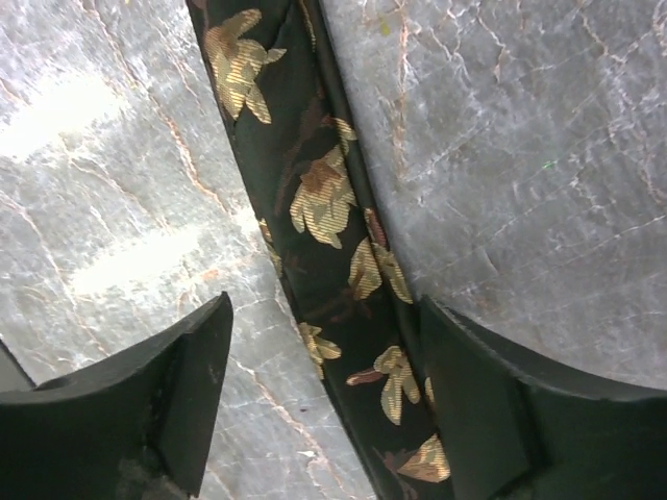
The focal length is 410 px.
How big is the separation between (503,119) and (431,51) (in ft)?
0.096

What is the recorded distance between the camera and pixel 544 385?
0.236 feet

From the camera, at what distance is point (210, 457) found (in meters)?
0.224

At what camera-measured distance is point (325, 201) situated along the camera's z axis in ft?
0.428

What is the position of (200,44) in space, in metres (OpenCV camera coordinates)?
(-0.038, -0.060, 0.118)

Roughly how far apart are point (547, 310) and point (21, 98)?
0.706 ft

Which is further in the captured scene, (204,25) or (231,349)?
(231,349)

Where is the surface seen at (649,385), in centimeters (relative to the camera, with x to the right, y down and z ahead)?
(11.3, 4.8, 14.3)

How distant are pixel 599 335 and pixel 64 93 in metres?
0.216

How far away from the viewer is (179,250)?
171 mm

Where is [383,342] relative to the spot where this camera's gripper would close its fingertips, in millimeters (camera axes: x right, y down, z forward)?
(20, 12, -3)

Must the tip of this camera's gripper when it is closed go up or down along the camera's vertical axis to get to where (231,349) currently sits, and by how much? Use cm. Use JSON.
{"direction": "down", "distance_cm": 2.4}

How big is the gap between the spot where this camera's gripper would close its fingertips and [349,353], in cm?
1.9

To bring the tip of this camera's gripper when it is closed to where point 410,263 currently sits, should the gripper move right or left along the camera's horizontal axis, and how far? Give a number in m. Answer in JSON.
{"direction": "right", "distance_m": 0.030}

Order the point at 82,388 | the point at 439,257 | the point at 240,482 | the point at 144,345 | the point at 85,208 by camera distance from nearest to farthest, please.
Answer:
the point at 82,388
the point at 144,345
the point at 439,257
the point at 85,208
the point at 240,482

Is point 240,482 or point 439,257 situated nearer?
point 439,257

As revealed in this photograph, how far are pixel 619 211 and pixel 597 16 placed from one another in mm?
56

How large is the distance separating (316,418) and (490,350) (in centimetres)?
11.9

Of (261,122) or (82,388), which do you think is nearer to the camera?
(82,388)

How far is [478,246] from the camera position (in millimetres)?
138

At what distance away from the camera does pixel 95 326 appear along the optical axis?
203 millimetres

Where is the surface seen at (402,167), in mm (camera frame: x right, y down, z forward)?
(23, -28, 134)

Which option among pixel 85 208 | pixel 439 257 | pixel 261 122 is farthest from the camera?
pixel 85 208

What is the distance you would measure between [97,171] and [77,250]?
0.142ft

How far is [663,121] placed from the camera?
111mm

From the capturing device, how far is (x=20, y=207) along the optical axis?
7.21 inches

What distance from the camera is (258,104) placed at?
120 millimetres
